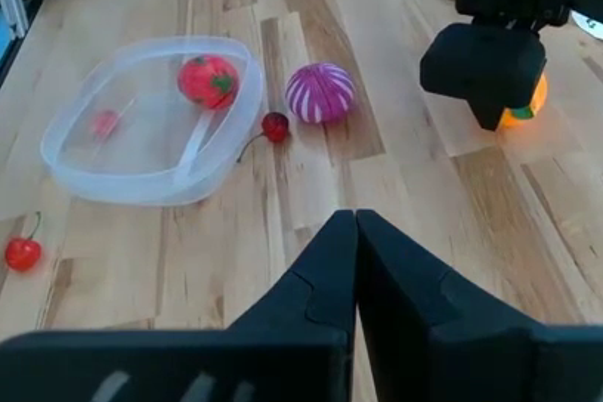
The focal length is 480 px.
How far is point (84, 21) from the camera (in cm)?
61.8
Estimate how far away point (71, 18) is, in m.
0.632
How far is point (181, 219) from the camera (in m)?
0.371
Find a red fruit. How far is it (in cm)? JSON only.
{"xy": [207, 79], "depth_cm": 42.3}
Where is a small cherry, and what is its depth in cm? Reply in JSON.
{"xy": [24, 249], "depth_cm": 36.4}
